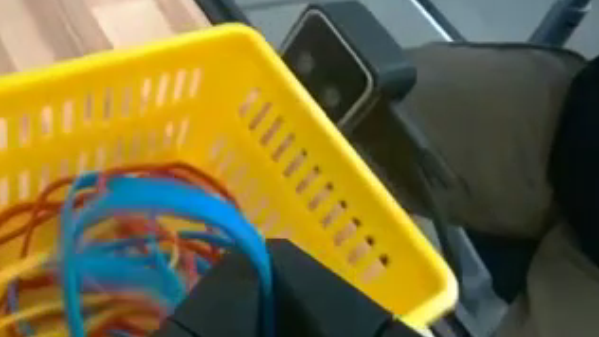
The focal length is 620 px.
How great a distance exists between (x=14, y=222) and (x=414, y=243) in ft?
0.42

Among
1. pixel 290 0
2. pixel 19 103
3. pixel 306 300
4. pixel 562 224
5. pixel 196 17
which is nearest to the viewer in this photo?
pixel 306 300

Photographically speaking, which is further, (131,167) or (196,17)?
(196,17)

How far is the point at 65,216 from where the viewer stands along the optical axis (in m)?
0.18

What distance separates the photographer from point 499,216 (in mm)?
710

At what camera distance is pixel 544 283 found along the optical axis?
2.160 feet

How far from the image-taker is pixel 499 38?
6.890ft

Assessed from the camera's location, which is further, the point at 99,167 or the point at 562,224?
the point at 562,224

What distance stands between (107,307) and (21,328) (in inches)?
0.99

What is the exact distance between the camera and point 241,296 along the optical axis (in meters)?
0.08

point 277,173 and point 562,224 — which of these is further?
point 562,224

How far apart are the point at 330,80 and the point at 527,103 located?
51.6 cm

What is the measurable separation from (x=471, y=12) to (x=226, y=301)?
2197mm

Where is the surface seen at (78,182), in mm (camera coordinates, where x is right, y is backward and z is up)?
(-71, -190, -5)

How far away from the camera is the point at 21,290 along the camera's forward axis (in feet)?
0.58

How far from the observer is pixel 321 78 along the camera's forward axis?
249 millimetres

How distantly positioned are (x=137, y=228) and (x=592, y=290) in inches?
21.59

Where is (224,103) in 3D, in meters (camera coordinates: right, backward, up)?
(-0.027, -0.220, 0.024)

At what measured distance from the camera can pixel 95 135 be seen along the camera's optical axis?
0.20 meters

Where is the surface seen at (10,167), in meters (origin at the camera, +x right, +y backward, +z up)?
(-0.089, -0.179, 0.000)

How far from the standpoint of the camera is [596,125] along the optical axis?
25.62 inches

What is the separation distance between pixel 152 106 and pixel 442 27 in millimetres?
1926

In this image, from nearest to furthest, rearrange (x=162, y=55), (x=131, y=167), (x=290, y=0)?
(x=162, y=55) → (x=131, y=167) → (x=290, y=0)
